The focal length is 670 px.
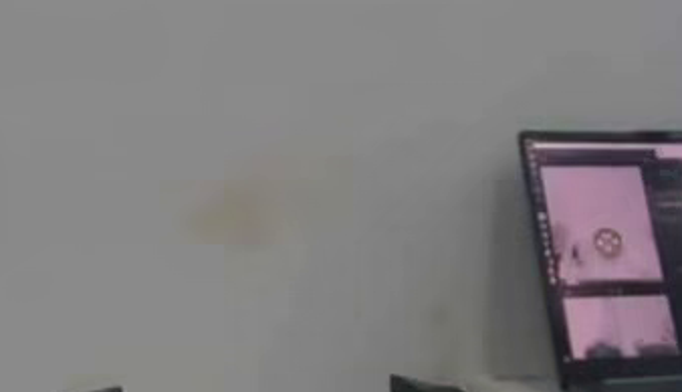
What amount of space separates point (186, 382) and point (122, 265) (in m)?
0.132

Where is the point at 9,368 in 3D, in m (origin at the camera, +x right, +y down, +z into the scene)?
(-0.315, 0.163, 0.582)

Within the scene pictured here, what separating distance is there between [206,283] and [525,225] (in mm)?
344

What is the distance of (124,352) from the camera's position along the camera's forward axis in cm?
61.4

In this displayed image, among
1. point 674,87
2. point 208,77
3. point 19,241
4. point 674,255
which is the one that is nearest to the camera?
point 19,241

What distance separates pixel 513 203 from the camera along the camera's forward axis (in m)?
0.740

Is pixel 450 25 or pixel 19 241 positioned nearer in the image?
pixel 19 241

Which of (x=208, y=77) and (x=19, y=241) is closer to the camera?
(x=19, y=241)

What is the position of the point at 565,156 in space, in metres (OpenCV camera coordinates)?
(0.221, -0.038, 0.717)

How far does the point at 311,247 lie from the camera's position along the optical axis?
26.49 inches

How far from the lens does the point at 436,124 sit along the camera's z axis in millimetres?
717

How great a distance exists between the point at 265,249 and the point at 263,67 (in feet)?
0.589

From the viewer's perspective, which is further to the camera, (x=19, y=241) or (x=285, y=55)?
(x=285, y=55)

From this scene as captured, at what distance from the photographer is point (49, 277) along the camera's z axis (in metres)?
0.596

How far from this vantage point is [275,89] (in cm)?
66.7

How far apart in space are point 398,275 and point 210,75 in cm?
27.7

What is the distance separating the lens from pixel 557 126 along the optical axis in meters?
0.759

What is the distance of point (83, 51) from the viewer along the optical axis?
2.008ft

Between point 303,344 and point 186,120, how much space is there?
0.826 ft

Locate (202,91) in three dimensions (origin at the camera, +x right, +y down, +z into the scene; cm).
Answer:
(-13.6, -10.1, 64.5)

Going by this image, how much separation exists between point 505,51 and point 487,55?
21 millimetres

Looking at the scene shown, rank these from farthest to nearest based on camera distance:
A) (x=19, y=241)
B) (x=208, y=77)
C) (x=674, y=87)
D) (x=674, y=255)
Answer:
1. (x=674, y=87)
2. (x=674, y=255)
3. (x=208, y=77)
4. (x=19, y=241)

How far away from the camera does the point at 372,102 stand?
2.285 ft
